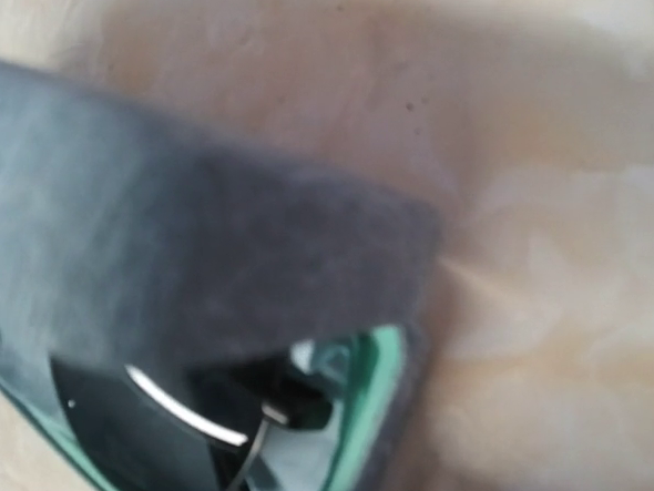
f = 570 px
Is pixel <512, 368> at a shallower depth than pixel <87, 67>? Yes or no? Yes
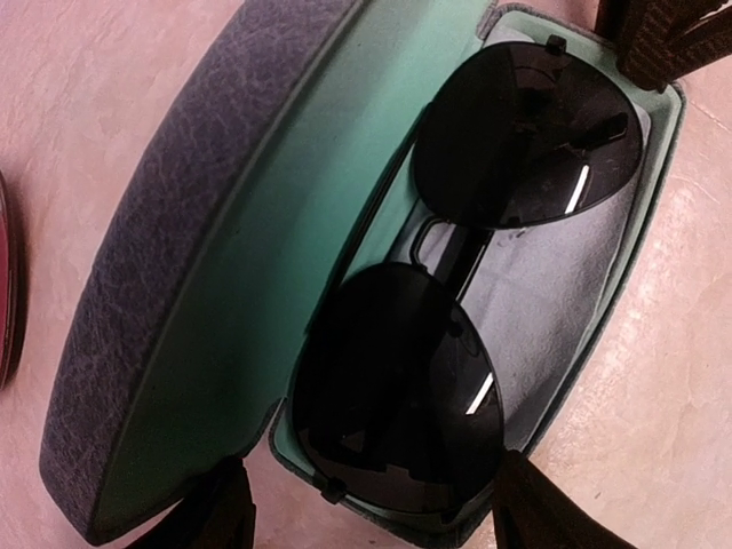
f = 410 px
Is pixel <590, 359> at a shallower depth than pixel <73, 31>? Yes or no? Yes
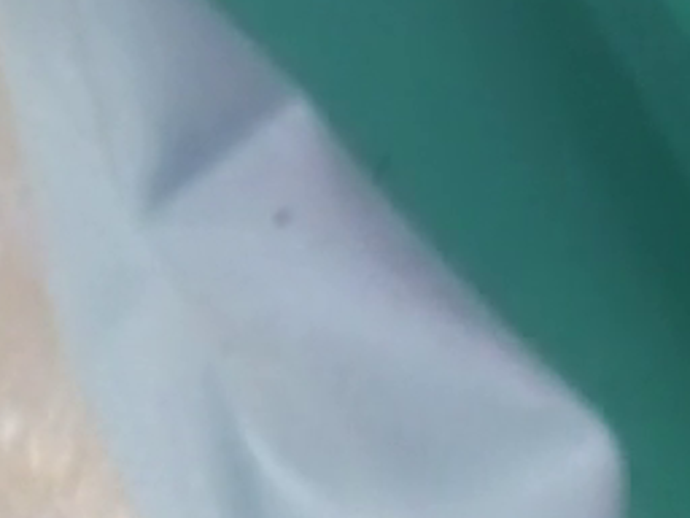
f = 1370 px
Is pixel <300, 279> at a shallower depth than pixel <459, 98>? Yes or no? Yes
